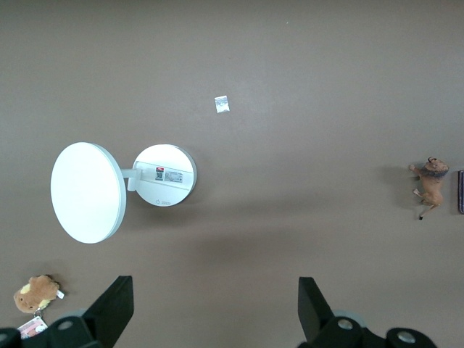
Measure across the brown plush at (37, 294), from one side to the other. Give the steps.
Physical size ~ 5.8 cm
Opposite edges: (26, 284), (47, 304)
Size in pixels = sqrt((47 - 26)**2 + (304 - 284)**2) = 29 px
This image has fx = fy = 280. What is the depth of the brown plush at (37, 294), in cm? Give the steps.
Depth = focal length * physical size / size in pixels = 280 * 5.8 / 29 = 56.0 cm
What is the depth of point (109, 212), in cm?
30.9
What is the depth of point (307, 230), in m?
0.567
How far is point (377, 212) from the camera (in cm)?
56.1
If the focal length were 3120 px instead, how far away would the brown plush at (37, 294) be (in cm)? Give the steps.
Depth = focal length * physical size / size in pixels = 3120 * 5.8 / 29 = 624.0 cm
